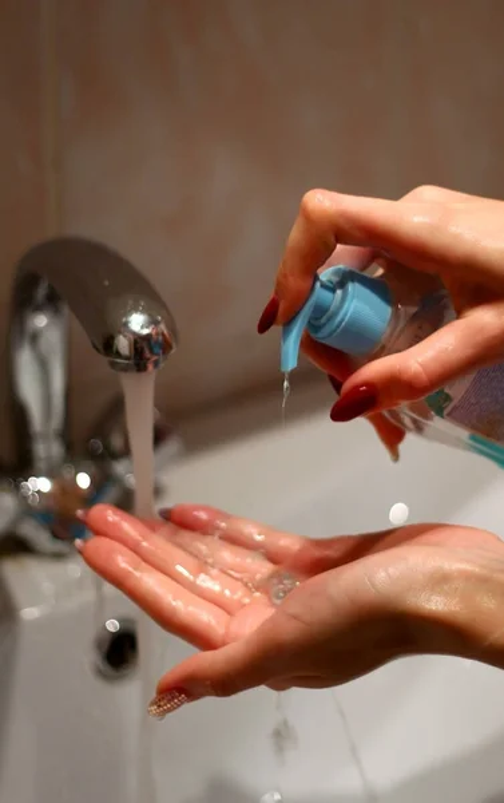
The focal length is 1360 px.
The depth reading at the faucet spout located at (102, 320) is 59.6 centimeters.
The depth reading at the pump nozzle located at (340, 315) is 55.9 centimeters.
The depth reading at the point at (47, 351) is 69.7 centimeters.
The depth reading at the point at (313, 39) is 78.8 centimeters.
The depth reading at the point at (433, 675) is 76.7 centimeters.
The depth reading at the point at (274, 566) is 67.0 centimeters.
